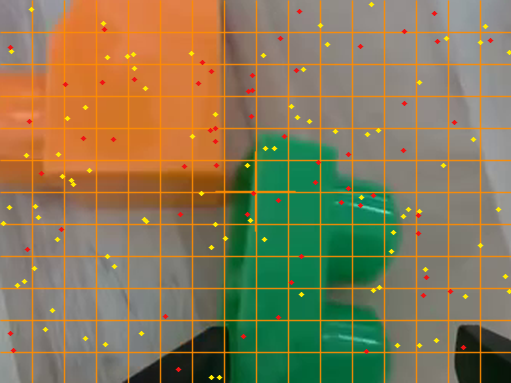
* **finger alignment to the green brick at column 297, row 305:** left 0.4 inches / up 0.4 inches
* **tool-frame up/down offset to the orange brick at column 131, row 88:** up 2.1 inches
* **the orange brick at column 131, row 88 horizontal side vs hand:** left
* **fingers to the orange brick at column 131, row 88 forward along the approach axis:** 0.6 inches
